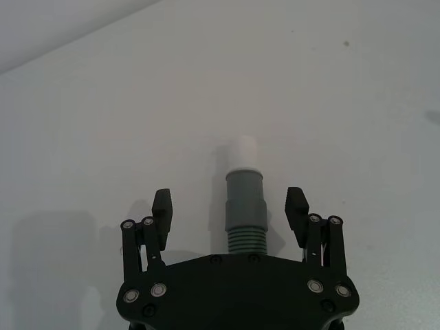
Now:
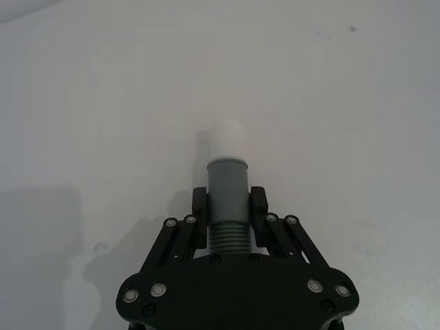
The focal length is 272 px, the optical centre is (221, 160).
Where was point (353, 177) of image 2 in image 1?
[350, 182]
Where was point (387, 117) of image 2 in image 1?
[380, 124]
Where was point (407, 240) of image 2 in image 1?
[406, 238]
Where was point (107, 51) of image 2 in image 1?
[122, 81]
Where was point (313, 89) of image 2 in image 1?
[309, 102]
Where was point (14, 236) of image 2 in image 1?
[47, 249]
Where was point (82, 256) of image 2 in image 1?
[106, 265]
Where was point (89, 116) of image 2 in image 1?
[108, 140]
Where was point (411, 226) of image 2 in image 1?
[409, 225]
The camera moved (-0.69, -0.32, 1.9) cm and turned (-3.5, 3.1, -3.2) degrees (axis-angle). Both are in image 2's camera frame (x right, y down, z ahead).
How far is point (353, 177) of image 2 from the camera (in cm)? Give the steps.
Same point in image 1: (350, 182)
Lens distortion: small
Without the rotation = (350, 182) rotated by (3.5, -3.1, 3.2) degrees = (331, 172)
Shift in x = 331 − 353 = -22 px
Pixels from centre = 331 − 221 = 110 px
Depth = (focal length × move right − pixels from centre × move ahead) / shift = (272 × (-0.69) − 110 × 1.9) / (-22) = (-187.68 − 209) / (-22) = -396.68 / (-22) = 18.0 cm
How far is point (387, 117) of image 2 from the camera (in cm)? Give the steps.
Same point in image 1: (380, 124)
Lens distortion: small
Without the rotation = (380, 124) rotated by (3.5, -3.1, 3.2) degrees = (364, 117)
Shift in x = 364 − 387 = -23 px
Pixels from centre = 364 − 221 = 143 px
Depth = (focal length × move right − pixels from centre × move ahead) / shift = (272 × (-0.69) − 143 × 1.9) / (-23) = (-187.68 − 271.7) / (-23) = -459.38 / (-23) = 20.0 cm
